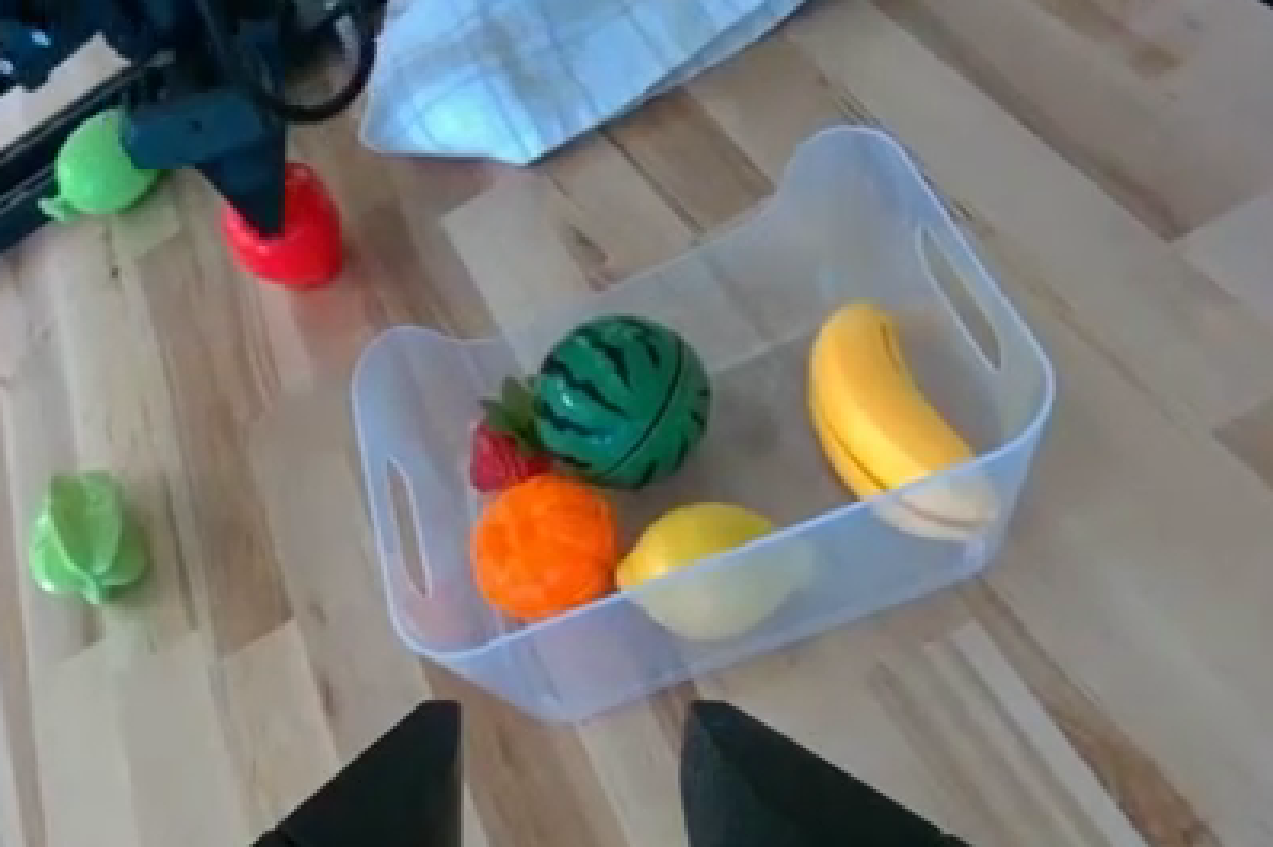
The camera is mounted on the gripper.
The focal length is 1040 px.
Listing them right to left as the camera sees them, which should I name first, the striped dark green toy watermelon or the yellow banana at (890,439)?
the yellow banana
Plotting raw top-origin pixel (x, y) centers on a standard y-up chart, which point sits nearer the chart's top, the orange at (542,551) or the striped dark green toy watermelon?
the orange
To crop away whatever lies beyond the yellow banana, on the side opposite the orange at (542,551), which edge of the image would you trim, left or right?
right
